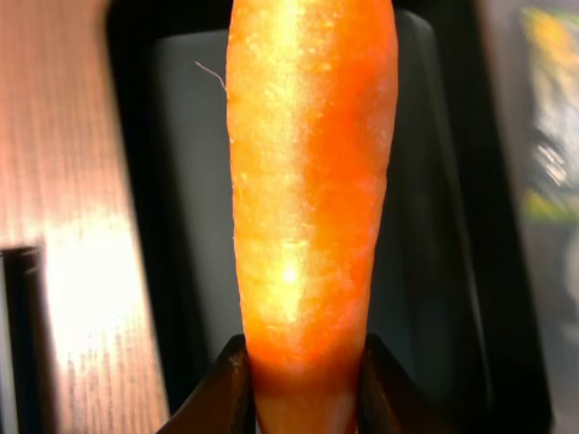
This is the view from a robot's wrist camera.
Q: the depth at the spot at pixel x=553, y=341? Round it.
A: 24 cm
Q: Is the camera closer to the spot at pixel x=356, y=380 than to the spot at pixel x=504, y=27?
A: yes
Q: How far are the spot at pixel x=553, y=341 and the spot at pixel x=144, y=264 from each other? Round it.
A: 25 cm
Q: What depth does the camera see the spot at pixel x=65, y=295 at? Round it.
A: 21 cm
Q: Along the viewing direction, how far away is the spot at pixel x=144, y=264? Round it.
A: 21 cm
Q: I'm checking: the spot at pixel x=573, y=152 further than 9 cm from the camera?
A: yes
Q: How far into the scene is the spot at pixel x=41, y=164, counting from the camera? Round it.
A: 22 cm
